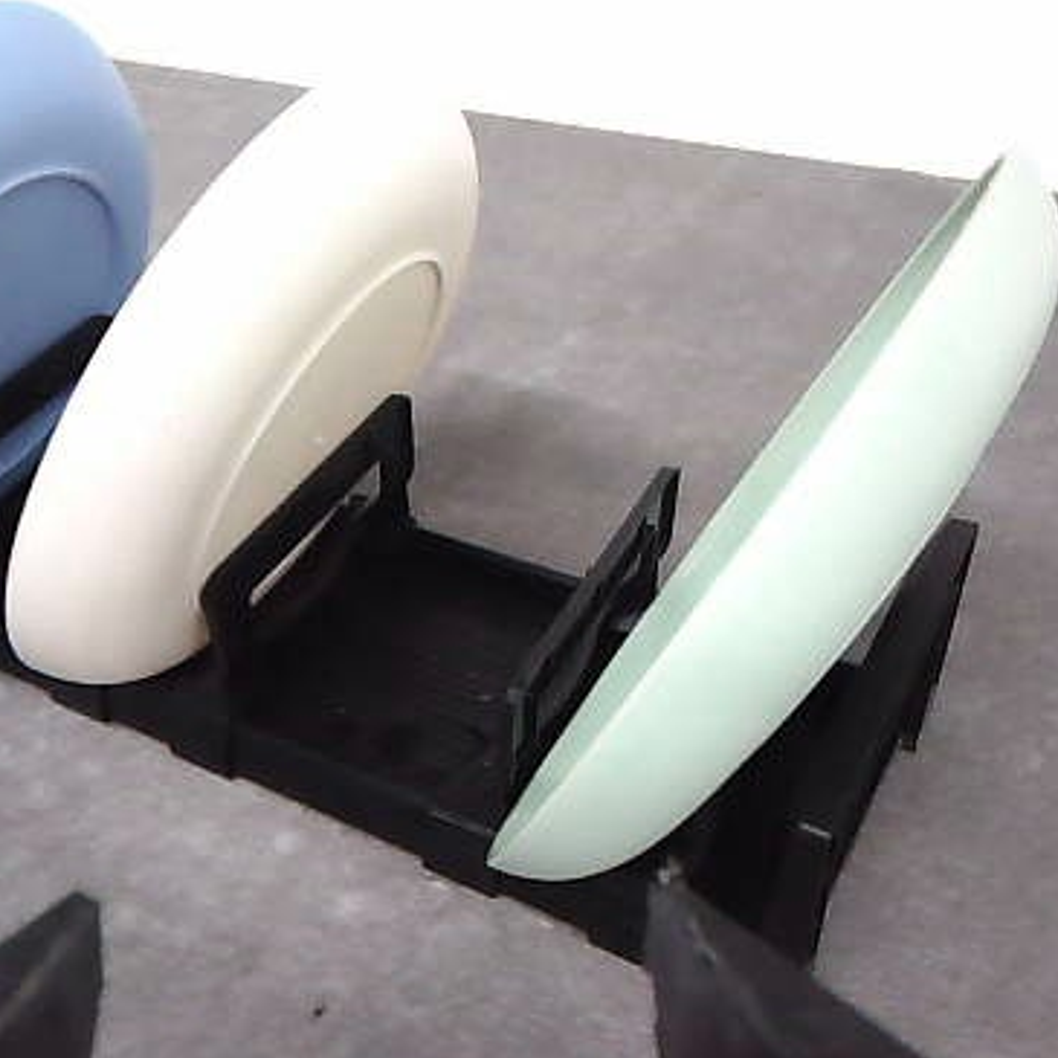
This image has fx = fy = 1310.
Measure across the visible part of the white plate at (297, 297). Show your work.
Physical size ~ 18.3 cm
Opposite edges: (15, 649), (455, 110)
Size in pixels = sqrt((455 - 15)**2 + (649 - 110)**2) = 696 px
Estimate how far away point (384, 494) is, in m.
0.442
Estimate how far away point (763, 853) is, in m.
0.318
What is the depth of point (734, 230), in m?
0.634
